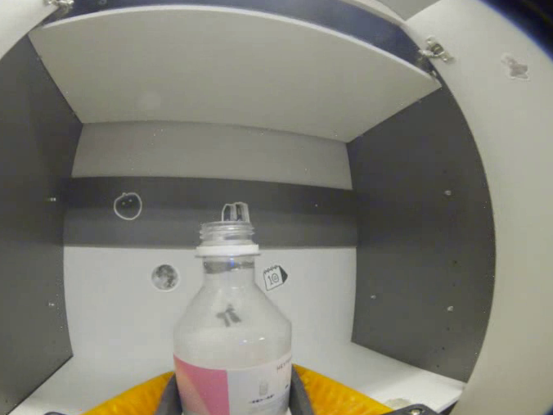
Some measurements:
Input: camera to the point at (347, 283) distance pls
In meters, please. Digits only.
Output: 0.452
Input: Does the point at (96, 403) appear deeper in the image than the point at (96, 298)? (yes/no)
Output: No.
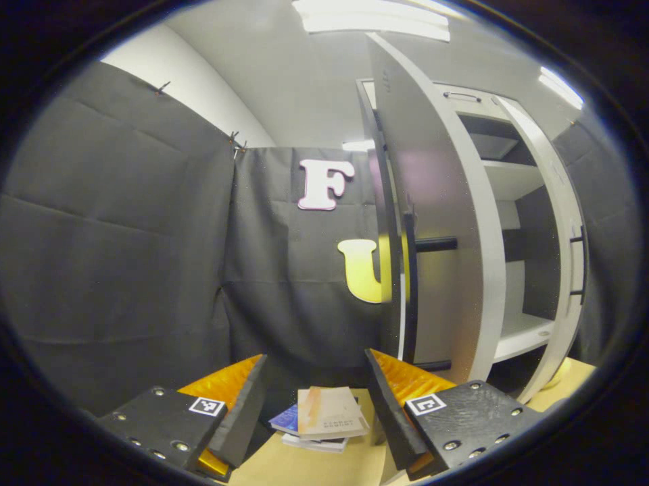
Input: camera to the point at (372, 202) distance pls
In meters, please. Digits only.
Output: 1.048
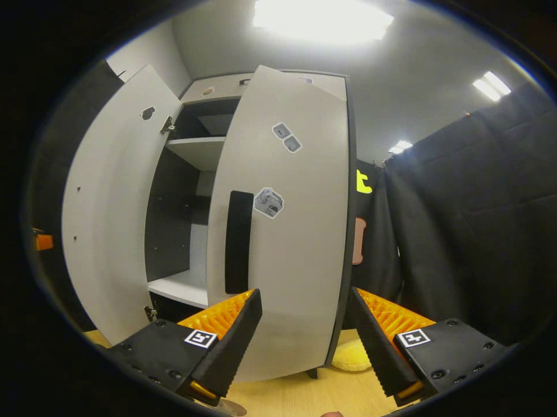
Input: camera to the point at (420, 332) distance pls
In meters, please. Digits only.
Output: 0.051
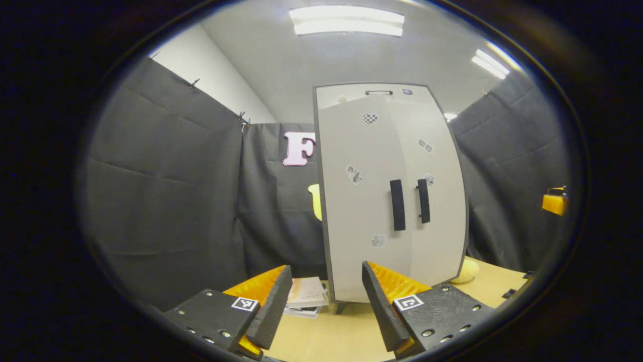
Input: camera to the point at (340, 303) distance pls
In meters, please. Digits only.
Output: 0.469
